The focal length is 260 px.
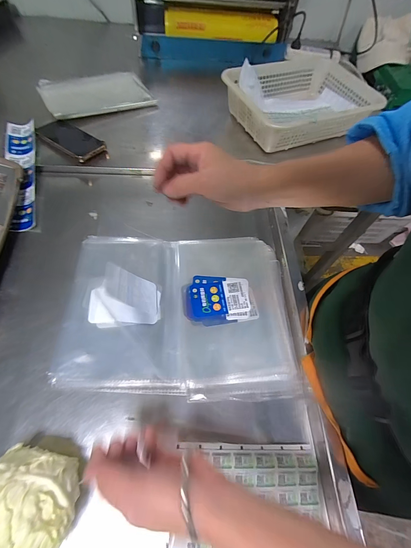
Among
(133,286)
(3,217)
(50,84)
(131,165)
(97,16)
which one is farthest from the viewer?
(97,16)

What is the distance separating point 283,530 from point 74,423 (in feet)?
0.95

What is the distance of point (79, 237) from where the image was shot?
49.7cm

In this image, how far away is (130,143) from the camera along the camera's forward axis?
0.62 metres

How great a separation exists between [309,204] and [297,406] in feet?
0.95

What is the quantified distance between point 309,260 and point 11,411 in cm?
149.1

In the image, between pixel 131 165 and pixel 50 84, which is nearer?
pixel 131 165

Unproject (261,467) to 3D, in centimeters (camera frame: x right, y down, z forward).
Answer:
(7.1, 24.5, 32.7)

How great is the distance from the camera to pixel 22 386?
0.37 m

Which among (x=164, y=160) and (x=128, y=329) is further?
(x=128, y=329)

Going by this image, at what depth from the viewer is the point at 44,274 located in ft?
1.50

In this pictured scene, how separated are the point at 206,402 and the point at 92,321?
0.22 metres

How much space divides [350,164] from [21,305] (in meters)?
0.51

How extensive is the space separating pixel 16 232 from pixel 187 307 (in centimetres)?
35.9

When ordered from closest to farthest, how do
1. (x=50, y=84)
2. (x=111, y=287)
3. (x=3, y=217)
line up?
(x=111, y=287) < (x=3, y=217) < (x=50, y=84)

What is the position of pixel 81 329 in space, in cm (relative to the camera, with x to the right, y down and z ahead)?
(-19.6, 8.8, 40.7)

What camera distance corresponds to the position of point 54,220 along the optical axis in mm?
517

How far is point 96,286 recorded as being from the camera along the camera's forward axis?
0.44 m

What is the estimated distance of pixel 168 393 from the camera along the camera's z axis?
0.38 metres

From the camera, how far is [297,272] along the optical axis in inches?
47.44

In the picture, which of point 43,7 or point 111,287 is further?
point 43,7

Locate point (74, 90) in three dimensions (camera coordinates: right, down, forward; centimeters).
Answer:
(-37.1, -52.0, 73.2)

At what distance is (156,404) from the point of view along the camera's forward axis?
0.37 m
